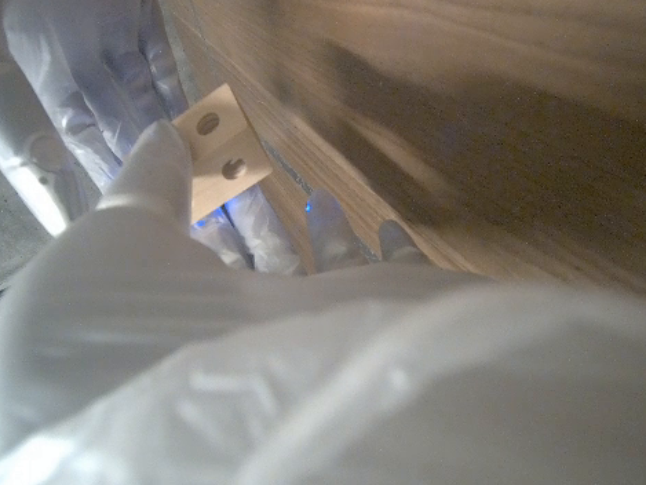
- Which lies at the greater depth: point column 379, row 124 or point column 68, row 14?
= point column 379, row 124
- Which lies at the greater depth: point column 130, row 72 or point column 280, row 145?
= point column 280, row 145
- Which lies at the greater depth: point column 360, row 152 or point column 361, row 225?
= point column 361, row 225
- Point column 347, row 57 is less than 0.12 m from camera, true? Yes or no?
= No.
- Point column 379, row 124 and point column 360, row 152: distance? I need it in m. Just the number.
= 0.034
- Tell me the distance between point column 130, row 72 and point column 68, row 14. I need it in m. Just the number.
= 0.037
